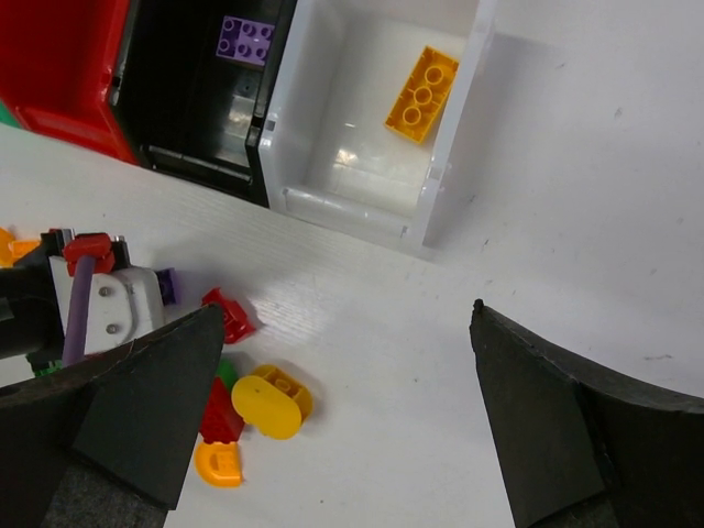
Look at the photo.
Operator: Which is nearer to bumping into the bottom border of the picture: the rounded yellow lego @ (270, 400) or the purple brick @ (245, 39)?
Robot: the rounded yellow lego
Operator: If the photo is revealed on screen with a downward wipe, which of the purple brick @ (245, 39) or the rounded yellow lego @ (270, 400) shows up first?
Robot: the purple brick
